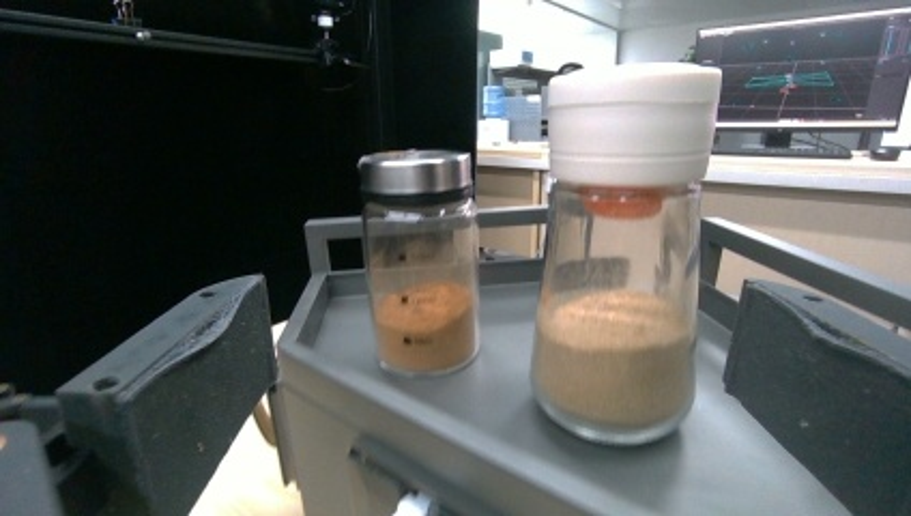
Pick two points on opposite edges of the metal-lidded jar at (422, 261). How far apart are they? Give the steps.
Physical size ~ 5.2 cm
Opposite edges: (366, 265), (478, 259)
Apparent size = sqrt((478 - 366)**2 + (265 - 259)**2) = 112 px
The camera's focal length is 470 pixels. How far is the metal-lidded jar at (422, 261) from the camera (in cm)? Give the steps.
Depth = focal length * physical size / apparent size = 470 * 5.2 / 112 = 21.8 cm
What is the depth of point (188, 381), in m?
0.067
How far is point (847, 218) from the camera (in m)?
1.309
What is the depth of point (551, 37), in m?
4.478
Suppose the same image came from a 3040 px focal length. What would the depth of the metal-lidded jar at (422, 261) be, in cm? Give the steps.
Depth = focal length * physical size / apparent size = 3040 * 5.2 / 112 = 141.1 cm
